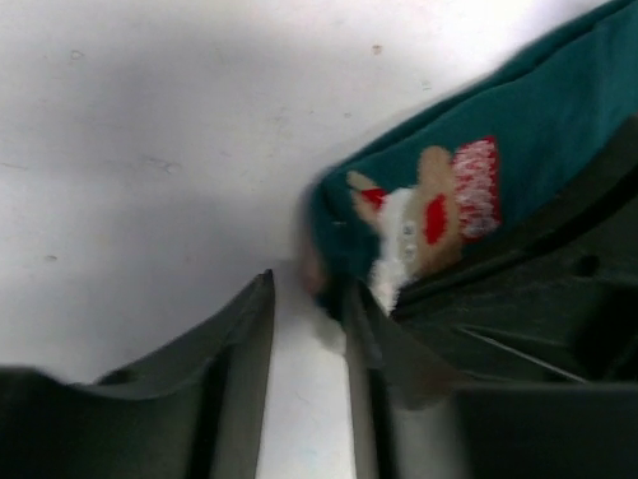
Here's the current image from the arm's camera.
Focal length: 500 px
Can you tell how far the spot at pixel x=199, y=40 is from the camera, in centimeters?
12.6 cm
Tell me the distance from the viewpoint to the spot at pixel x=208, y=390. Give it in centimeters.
8.4 cm
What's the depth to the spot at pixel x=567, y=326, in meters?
0.159 m
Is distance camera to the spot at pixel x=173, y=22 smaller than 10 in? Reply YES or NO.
YES
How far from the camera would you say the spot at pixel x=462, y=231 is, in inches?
7.3 in
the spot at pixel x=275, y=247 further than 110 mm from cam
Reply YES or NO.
YES
